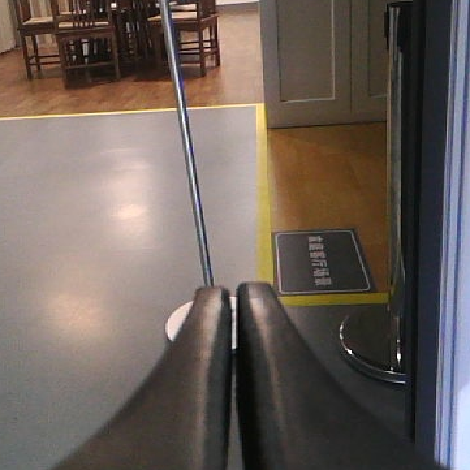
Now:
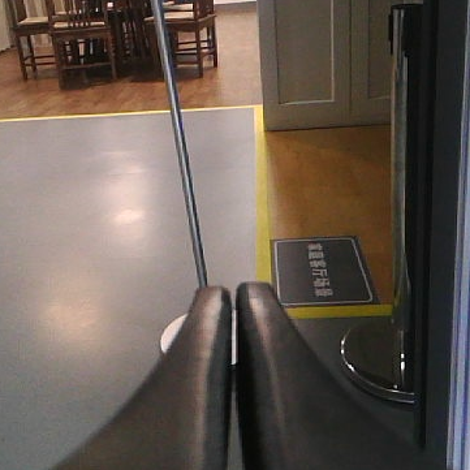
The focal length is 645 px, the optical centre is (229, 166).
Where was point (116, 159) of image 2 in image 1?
[120, 156]
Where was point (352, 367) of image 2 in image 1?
[350, 352]
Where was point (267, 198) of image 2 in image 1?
[268, 193]
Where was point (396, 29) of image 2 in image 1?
[392, 26]
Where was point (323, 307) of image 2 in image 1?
[323, 296]
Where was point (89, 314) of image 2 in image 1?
[95, 303]
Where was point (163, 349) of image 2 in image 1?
[168, 335]
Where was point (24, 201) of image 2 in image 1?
[30, 196]
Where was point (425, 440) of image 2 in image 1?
[415, 410]
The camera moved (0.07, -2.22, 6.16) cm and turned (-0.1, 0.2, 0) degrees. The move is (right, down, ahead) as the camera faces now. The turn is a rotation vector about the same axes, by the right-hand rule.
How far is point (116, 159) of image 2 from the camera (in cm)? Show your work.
Same point in image 1: (120, 156)
Lens distortion: small
With the camera's turn undone = (120, 156) rotated by (0.1, -0.2, 0) degrees = (118, 155)
Parallax in y = 155 - 159 = -4 px, too small to triangulate
Depth by eye ~ 330.6 cm
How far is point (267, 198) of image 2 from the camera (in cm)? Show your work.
Same point in image 1: (268, 193)
Lens distortion: small
With the camera's turn undone = (268, 193) rotated by (0.1, -0.2, 0) degrees = (266, 192)
Parallax in y = 192 - 198 = -6 px, too small to triangulate
Depth by eye ~ 269.0 cm
